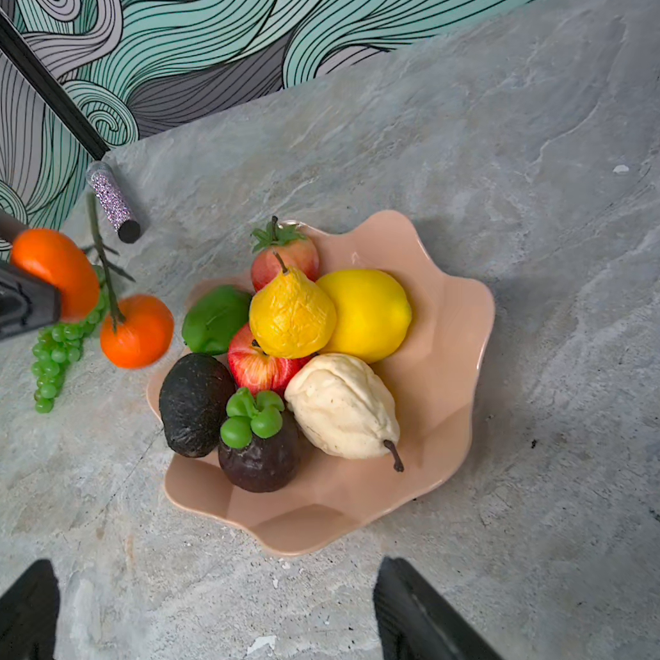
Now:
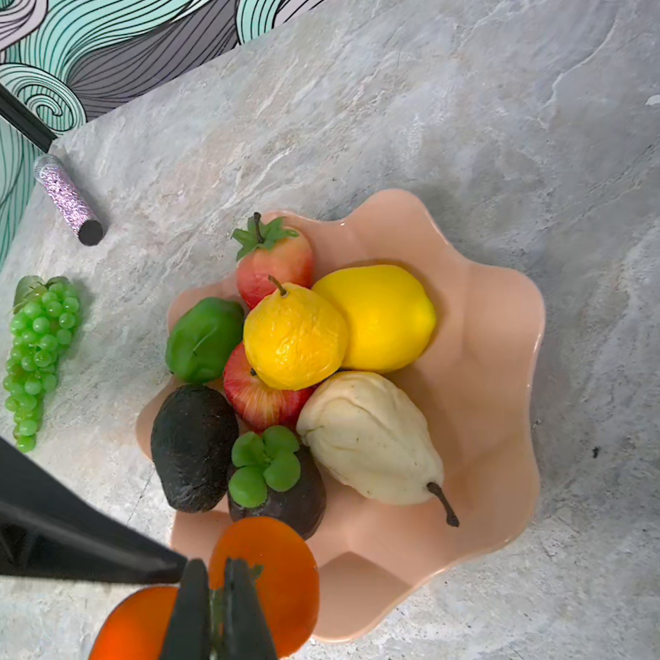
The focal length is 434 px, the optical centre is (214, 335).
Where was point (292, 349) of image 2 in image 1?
[287, 319]
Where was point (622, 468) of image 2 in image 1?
[553, 457]
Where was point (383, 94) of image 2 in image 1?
[399, 142]
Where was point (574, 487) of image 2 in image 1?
[512, 471]
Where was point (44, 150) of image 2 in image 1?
[97, 159]
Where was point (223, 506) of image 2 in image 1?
[213, 457]
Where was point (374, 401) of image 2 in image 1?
[350, 374]
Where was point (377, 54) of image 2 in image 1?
[399, 109]
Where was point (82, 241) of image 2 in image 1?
[121, 238]
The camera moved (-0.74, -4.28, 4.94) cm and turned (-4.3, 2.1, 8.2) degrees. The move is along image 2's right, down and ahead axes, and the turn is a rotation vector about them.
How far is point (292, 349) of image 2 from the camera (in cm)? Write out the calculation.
Match in image 1: (287, 319)
Lens distortion: small
Corrected for the turn = (287, 319) rotated by (4.3, -2.1, -8.2) degrees = (266, 277)
Parallax in y = 277 - 349 = -72 px
Pixels from centre = 277 - 335 = -58 px
Depth = (focal length · move down - pixels from centre · move ahead) / parallax = (434 · (-4.28) - (-58) · 4.94) / (-72) = (-1857.52 - (-286.52)) / (-72) = -1571 / (-72) = 21.8 cm
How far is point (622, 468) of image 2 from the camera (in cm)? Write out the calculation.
Match in image 1: (553, 457)
Lens distortion: small, but non-square pixels can throw off triangulation
Depth by eye ≈ 21.5 cm
